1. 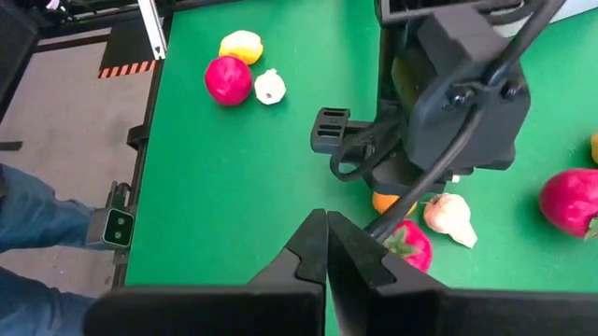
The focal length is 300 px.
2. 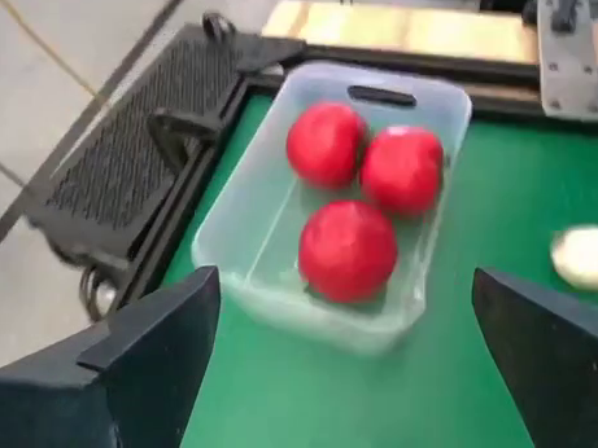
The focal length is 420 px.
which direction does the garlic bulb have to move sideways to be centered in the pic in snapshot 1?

left

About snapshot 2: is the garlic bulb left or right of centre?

right

